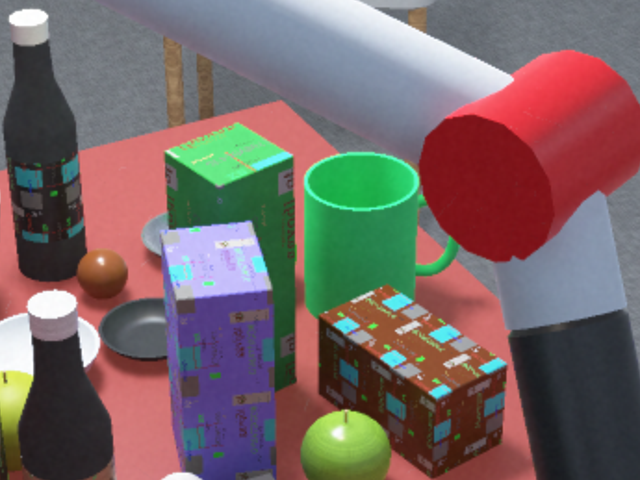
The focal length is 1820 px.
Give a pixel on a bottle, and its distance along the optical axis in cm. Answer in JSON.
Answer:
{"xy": [41, 158], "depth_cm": 147.1}

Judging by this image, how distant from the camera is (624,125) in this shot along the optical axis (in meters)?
0.764

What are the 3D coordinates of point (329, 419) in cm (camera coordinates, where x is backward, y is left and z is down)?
(-127.9, -0.7, 12.7)

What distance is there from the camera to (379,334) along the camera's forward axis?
1339mm

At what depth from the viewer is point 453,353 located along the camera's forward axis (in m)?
1.319

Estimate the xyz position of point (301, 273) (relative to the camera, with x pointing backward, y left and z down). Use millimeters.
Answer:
(-1545, 16, 28)

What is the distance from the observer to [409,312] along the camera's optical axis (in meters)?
1.364

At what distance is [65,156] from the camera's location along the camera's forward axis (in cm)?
148.1

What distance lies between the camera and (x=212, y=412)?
125.3 cm

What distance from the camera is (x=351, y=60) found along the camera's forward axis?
0.769 m

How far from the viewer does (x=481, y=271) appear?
9.717 ft
